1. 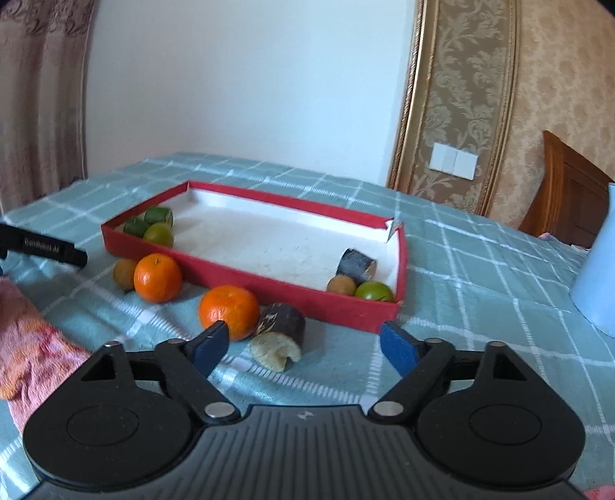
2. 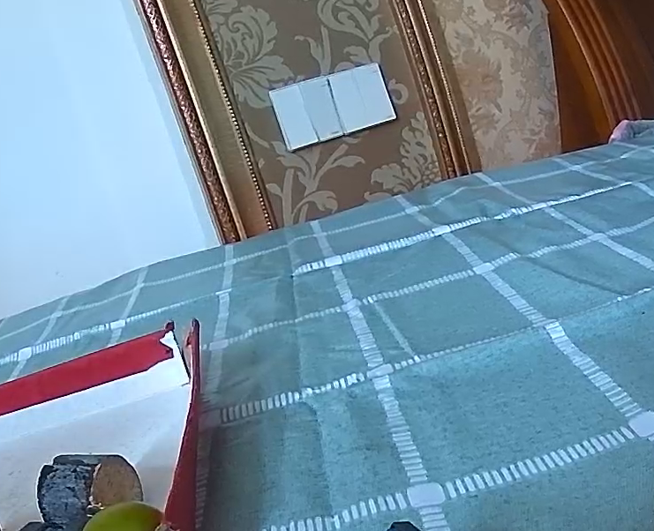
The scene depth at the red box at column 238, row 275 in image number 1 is 23 cm.
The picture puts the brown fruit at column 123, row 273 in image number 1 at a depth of 22 cm.
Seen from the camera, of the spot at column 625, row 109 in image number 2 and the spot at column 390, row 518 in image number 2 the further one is the spot at column 625, row 109 in image number 2.
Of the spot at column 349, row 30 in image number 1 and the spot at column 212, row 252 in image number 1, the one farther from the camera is the spot at column 349, row 30 in image number 1.
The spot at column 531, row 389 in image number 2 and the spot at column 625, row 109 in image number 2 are 90 cm apart.
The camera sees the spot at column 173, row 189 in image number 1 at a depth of 38 cm.
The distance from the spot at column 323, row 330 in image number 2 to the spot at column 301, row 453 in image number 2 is 13 cm.
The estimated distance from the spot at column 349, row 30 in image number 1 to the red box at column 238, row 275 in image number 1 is 92 cm.
